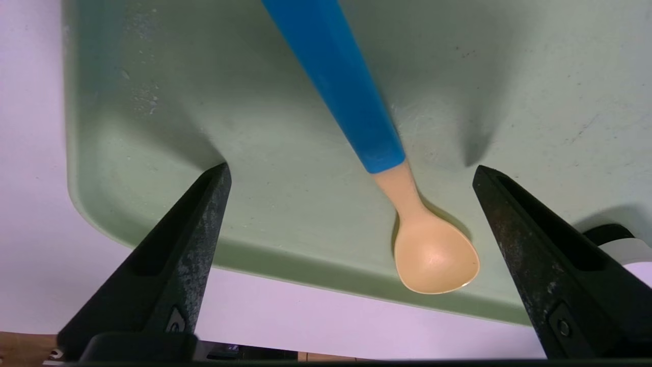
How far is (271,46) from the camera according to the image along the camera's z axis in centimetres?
9.2

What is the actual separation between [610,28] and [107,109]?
6.08 inches

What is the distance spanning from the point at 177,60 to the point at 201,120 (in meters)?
0.021

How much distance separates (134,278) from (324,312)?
0.568ft

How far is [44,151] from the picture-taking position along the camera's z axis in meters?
0.114

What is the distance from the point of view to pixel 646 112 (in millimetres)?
119

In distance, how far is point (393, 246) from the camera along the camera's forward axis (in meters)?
0.169

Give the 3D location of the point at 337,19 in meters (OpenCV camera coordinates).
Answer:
(0.003, -0.039, 0.076)

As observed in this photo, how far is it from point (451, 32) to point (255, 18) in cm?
5.5

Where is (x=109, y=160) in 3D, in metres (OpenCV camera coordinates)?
(-0.077, -0.009, 0.117)

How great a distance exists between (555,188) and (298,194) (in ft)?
0.377

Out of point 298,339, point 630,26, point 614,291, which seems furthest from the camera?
point 298,339

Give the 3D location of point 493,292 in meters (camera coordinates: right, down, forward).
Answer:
(0.113, 0.071, 0.219)

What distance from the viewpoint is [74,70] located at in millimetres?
93

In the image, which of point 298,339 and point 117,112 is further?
point 298,339

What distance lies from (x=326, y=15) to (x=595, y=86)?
3.85 inches

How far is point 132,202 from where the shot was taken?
133mm

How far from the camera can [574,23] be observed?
9.4cm

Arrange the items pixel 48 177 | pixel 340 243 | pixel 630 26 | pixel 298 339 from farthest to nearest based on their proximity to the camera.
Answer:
pixel 298 339, pixel 340 243, pixel 48 177, pixel 630 26

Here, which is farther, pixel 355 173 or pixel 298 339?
pixel 298 339

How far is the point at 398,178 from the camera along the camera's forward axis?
0.121m

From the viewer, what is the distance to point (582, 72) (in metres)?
0.106

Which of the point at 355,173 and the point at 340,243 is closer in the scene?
the point at 355,173
